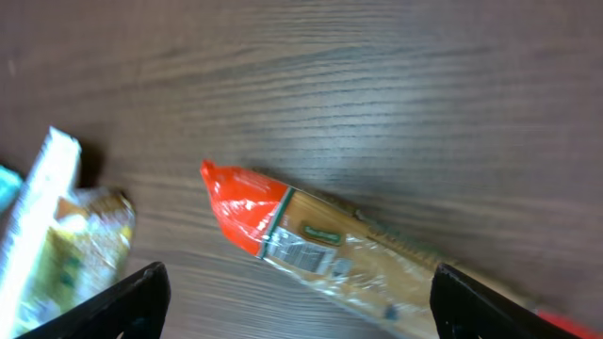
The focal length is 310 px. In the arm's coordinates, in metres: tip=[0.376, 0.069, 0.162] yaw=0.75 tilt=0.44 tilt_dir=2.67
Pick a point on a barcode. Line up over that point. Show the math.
Barcode: pixel (308, 255)
Going straight down, the gripper lands at: (326, 214)
Gap right in the image ≈ -0.012 m
Gap up in the image ≈ -0.027 m
Image right, in the arm's axes = (cos(yaw), sin(yaw)) = (cos(0.75), sin(0.75)) = (0.732, 0.682)
Image up, in the arm's axes = (-sin(yaw), cos(yaw)) = (-0.682, 0.732)
Move = gap right × image right + gap up × image up = -0.012 × (0.732, 0.682) + (-0.027) × (-0.682, 0.732) = (0.010, -0.028) m
New position = tip + move = (0.376, 0.069) + (0.010, -0.028) = (0.386, 0.041) m
Distance to move = √(0.010² + (-0.028)²) = 0.030 m
Lined up already (within 0.02 m)? 0.030 ≥ 0.02, so no
